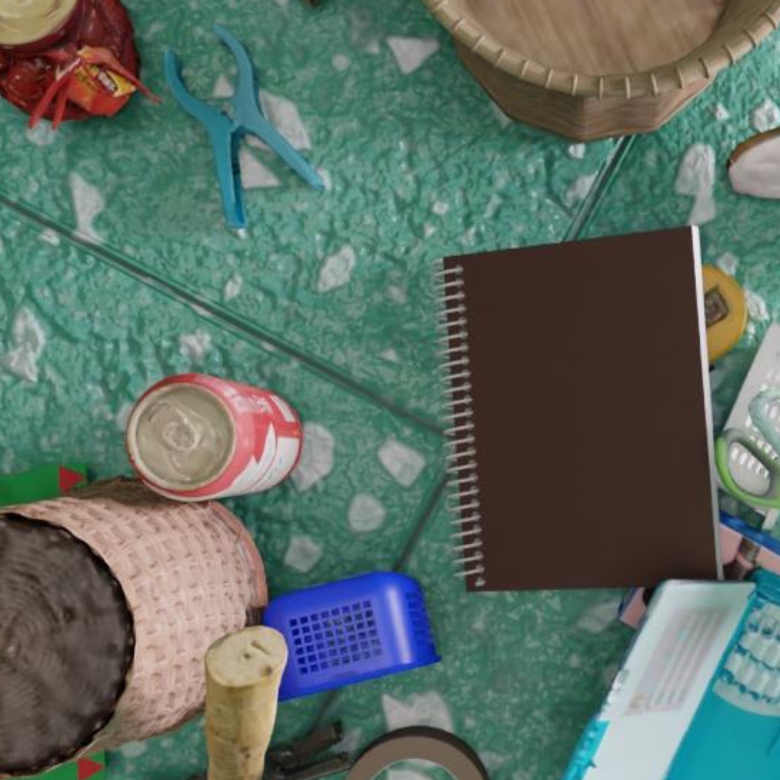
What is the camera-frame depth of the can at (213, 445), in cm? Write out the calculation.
Opposite edges: (125, 437), (303, 437)
Real size across the view ≈ 10.1 cm
Apparent size = 303 - 125 = 178 px
Focal length ≈ 1310 px
Depth = focal length * real size / apparent size = 1310 * 10.1 / 178 = 74.3 cm
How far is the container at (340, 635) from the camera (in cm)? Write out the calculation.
Opposite edges: (264, 625), (421, 587)
Real size across the view ≈ 9.5 cm
Apparent size = sqrt((421 - 264)^2 + (625 - 587)^2) = 162 px
Depth = focal length * real size / apparent size = 1310 * 9.5 / 162 = 76.8 cm
